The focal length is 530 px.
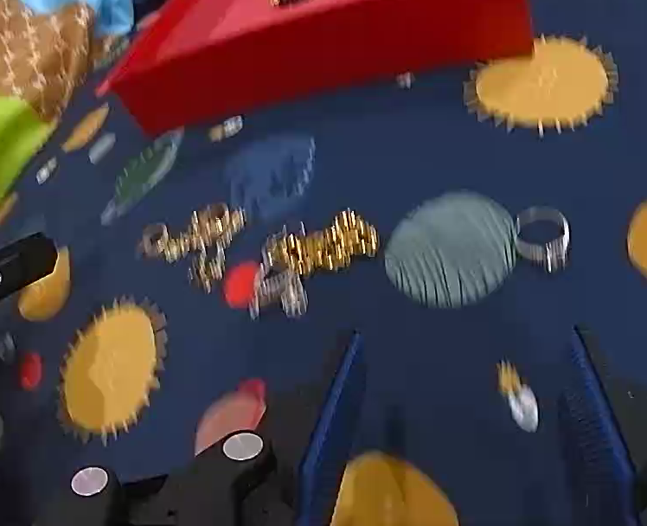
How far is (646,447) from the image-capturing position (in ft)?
0.235

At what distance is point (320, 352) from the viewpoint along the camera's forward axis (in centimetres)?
19.0

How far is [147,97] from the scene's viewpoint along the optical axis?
0.300 metres

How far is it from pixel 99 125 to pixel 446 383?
13.40 inches

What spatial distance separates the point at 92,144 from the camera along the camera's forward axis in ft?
1.225

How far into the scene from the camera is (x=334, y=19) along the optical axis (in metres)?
0.237

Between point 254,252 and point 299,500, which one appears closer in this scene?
point 299,500

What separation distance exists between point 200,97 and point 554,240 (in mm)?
213

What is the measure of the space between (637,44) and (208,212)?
0.226 m

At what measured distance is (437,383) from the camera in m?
0.165

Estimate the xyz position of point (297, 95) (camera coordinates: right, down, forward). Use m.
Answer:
(-0.017, -0.089, 0.282)

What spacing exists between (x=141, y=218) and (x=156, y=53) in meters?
0.126

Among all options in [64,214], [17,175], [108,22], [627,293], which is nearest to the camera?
[627,293]

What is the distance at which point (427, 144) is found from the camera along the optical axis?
0.225 meters

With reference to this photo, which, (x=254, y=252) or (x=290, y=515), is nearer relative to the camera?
(x=290, y=515)

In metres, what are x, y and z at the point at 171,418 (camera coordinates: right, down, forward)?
(-0.062, 0.061, 0.202)

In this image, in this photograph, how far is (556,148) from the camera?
19.5 cm
